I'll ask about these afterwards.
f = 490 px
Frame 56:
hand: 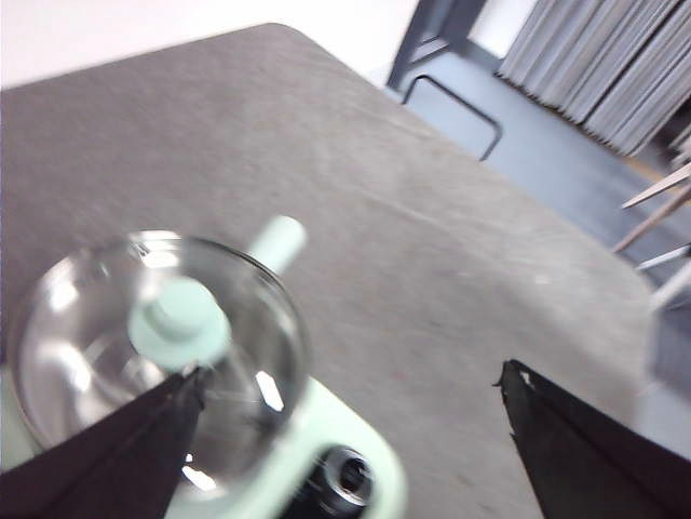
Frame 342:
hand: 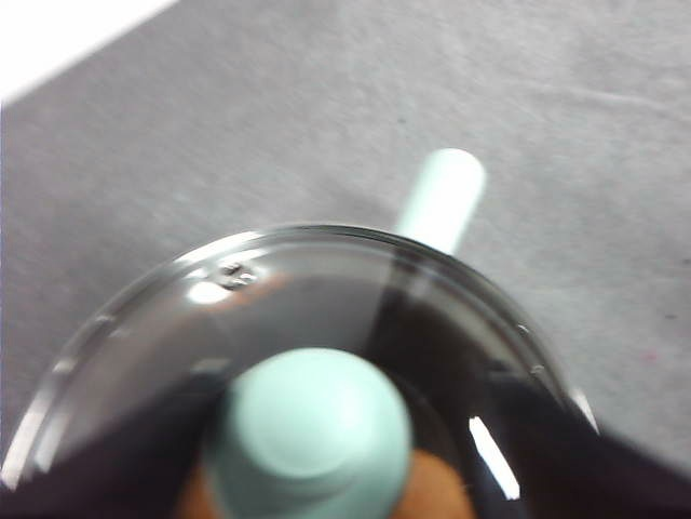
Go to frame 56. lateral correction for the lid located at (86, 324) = left
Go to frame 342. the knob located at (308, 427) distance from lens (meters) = 0.10
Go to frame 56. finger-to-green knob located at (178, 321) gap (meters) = 0.15
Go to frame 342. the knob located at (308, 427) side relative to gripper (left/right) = left
